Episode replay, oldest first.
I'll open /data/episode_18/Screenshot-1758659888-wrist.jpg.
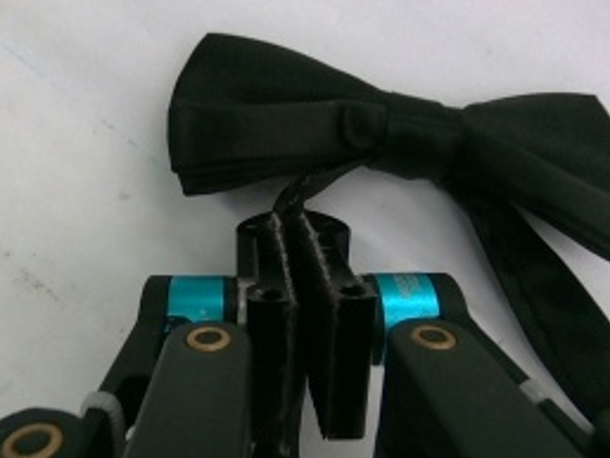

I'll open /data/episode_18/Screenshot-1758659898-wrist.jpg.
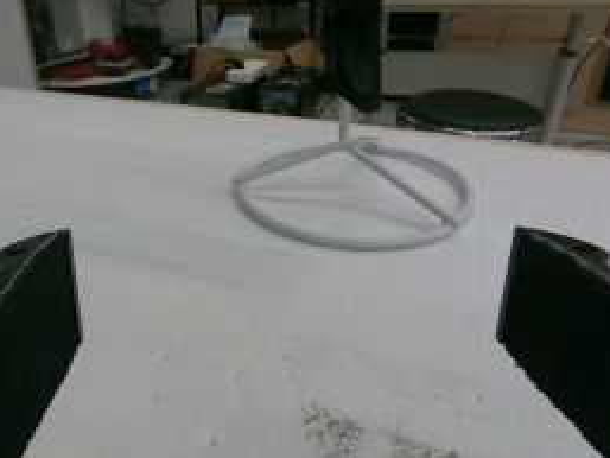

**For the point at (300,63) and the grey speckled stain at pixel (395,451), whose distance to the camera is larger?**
The point at (300,63).

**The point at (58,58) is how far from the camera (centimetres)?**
~276.5 cm.

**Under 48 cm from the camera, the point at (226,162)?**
Yes.

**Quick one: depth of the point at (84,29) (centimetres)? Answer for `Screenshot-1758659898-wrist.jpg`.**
~282.5 cm.

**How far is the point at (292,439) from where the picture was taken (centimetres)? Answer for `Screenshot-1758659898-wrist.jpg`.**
~15.8 cm.

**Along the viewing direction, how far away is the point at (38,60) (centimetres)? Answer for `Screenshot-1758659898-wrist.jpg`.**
~268.5 cm.

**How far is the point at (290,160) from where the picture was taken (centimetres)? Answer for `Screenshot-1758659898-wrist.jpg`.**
~32.9 cm.

